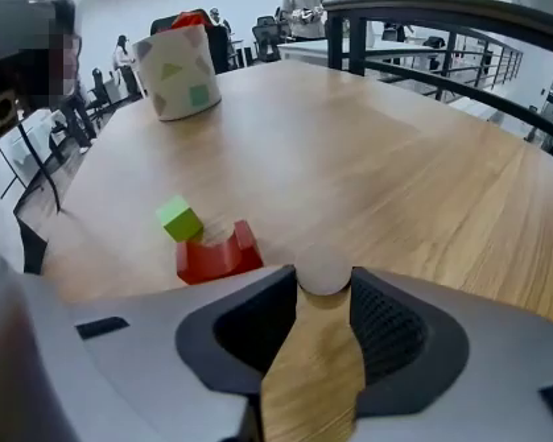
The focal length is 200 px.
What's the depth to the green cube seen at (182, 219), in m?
about 0.188 meters
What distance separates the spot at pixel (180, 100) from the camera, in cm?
about 39.3 centimeters
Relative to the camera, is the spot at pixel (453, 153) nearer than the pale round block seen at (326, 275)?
no
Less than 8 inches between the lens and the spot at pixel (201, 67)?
no
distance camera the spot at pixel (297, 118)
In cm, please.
about 33.1 centimeters
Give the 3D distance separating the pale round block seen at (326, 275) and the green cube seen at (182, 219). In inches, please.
about 5.6 inches
